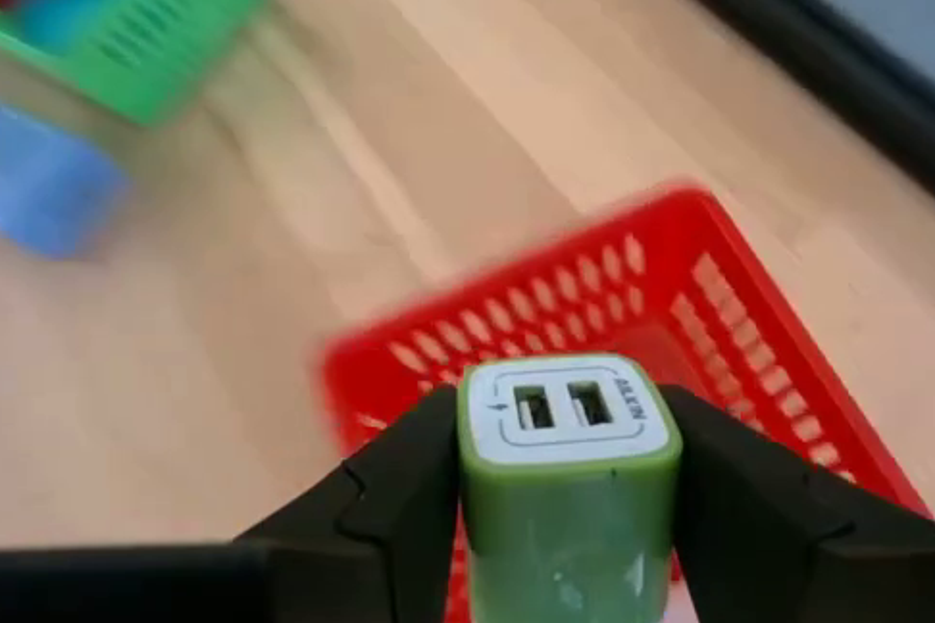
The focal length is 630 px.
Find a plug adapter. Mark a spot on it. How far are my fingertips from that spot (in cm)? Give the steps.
Where the fingertips would meet: pixel (569, 416), depth ≈ 10.9 cm
Plug adapter: pixel (568, 427), depth ≈ 9.5 cm
Forward = object depth - fingertip depth = 9.5 - 10.9 = -1.4 cm
Right of the fingertips ≈ -0.1 cm
Down from the fingertips ≈ -0.1 cm
Total distance = sqrt(forward^2 + right^2 + down^2) = sqrt((-1.4)^2 + (-0.1)^2 + (-0.1)^2) = 1.4 cm
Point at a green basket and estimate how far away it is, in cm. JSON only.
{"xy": [145, 50], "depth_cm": 24.7}
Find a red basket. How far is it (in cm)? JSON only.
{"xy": [653, 291], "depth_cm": 19.6}
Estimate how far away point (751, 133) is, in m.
0.236
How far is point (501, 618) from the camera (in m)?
0.094
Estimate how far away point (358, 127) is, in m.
0.259
